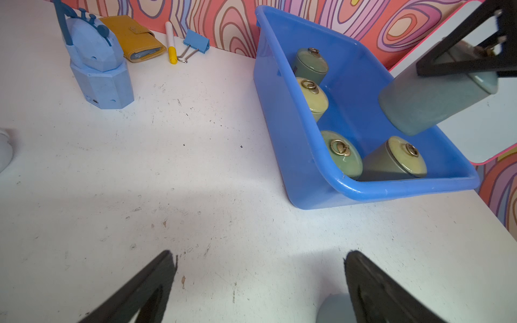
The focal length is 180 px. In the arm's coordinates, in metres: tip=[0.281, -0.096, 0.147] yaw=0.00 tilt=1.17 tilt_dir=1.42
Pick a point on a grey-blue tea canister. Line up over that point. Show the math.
Grey-blue tea canister: pixel (430, 100)
Where the gripper would land: (217, 287)
Gap right in the picture ≈ 0.207 m
Gap up in the picture ≈ 0.170 m
Picture right, in the arm's axes = (cos(yaw), sin(yaw)) = (cos(0.00), sin(0.00)) = (1.000, 0.000)
Picture up, in the arm's axes = (-sin(yaw), cos(yaw)) = (0.000, 1.000)
Move = gap right * picture right + gap up * picture up = 0.207 * (1.000, 0.000) + 0.170 * (0.000, 1.000) = (0.207, 0.170) m
Goal = tip + move = (0.281, -0.096) + (0.207, 0.170) = (0.488, 0.074) m
Distance to move = sqrt(0.207^2 + 0.170^2) = 0.268 m
Lined up to begin with (within 0.02 m)? 0.268 >= 0.02, so no
